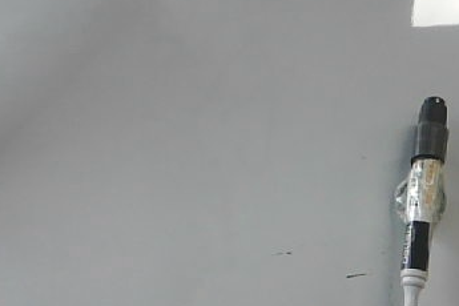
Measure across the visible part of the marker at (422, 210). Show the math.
Physical size ≈ 2.4 cm
Endpoints: (403, 210), (442, 212)
Apparent size = √((442 - 403)² + (212 - 210)²) = 39 px
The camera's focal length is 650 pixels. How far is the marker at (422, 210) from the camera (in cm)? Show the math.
Depth = focal length · physical size / apparent size = 650 · 2.4 / 39 = 40.0 cm
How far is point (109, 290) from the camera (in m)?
0.381
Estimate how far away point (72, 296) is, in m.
0.380
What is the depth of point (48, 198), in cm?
39.4
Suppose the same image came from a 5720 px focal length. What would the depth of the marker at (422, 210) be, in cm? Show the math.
Depth = focal length · physical size / apparent size = 5720 · 2.4 / 39 = 352.0 cm
